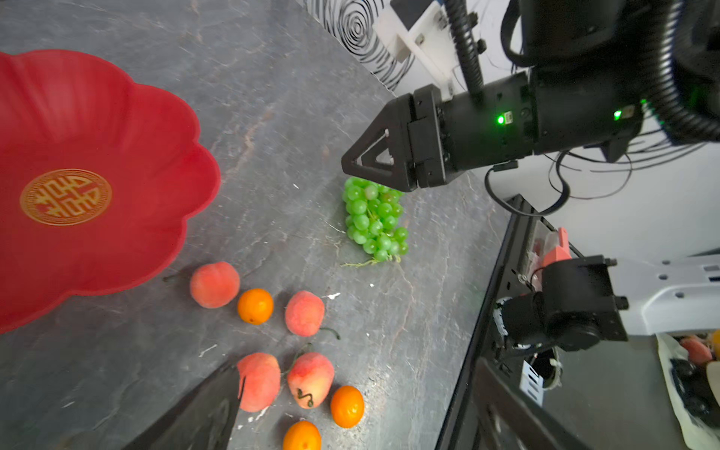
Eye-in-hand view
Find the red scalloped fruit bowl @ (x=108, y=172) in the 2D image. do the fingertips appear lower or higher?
Lower.
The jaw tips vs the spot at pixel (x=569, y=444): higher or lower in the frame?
Higher.
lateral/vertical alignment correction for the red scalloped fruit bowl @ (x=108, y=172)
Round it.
Left by 0.26 meters, then up by 0.02 meters.
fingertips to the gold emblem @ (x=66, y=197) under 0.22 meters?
No.
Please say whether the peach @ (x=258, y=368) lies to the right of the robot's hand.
No.
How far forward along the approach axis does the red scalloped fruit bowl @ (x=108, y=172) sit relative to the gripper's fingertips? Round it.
0.20 meters.
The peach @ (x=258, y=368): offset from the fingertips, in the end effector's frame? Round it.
Left by 0.08 meters, then down by 0.11 meters, then forward by 0.08 meters.
